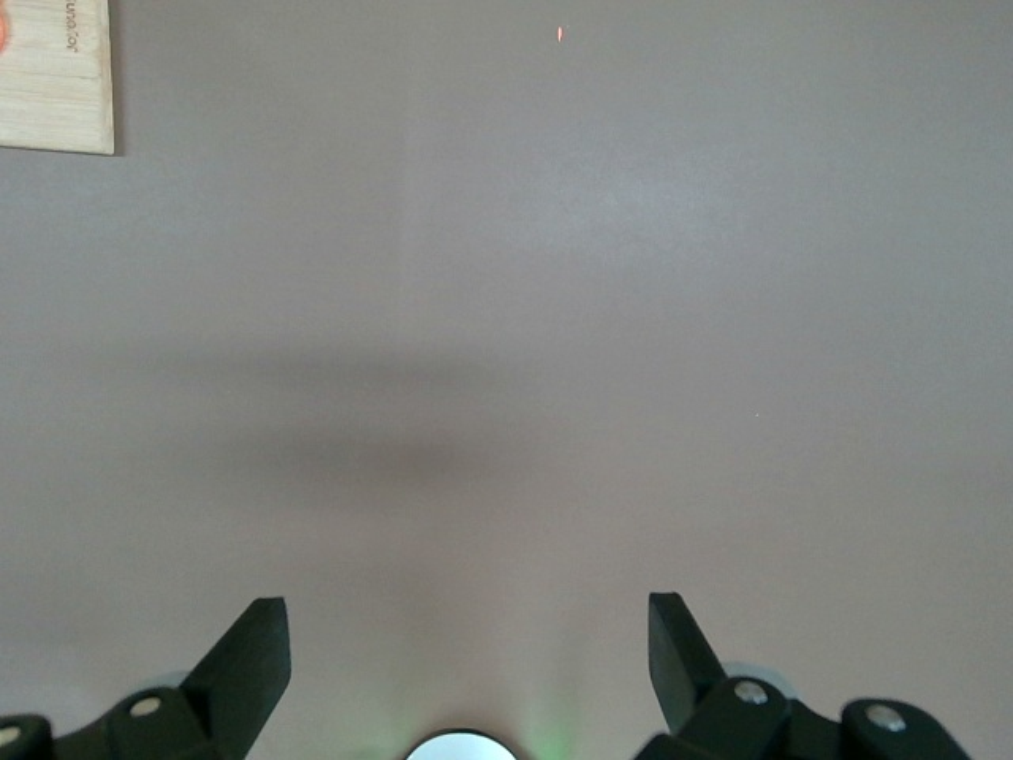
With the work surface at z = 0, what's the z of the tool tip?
0.464 m
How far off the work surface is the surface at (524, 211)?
0.000 m
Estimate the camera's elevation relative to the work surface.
0.614 m
